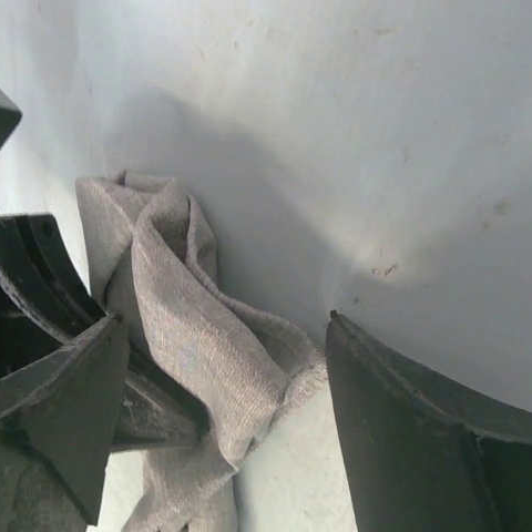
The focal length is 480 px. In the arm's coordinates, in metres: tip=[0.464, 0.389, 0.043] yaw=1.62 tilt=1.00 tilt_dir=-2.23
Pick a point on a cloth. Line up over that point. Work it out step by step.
Cloth: pixel (235, 354)
Spot straight below the gripper: (226, 320)
Gap right in the picture ≈ 0.008 m
Gap up in the picture ≈ -0.008 m
Picture right, in the arm's axes = (cos(yaw), sin(yaw)) = (cos(1.62), sin(1.62)) = (-0.049, 0.999)
Picture up, in the arm's axes = (-sin(yaw), cos(yaw)) = (-0.999, -0.049)
Move = gap right · picture right + gap up · picture up = 0.008 · (-0.049, 0.999) + (-0.008) · (-0.999, -0.049) = (0.008, 0.008) m
New position = tip + move = (0.464, 0.389) + (0.008, 0.008) = (0.472, 0.397) m
Length of the move = √(0.008² + 0.008²) = 0.011 m
Lined up before the move (within 0.02 m)? 0.011 < 0.02, so yes
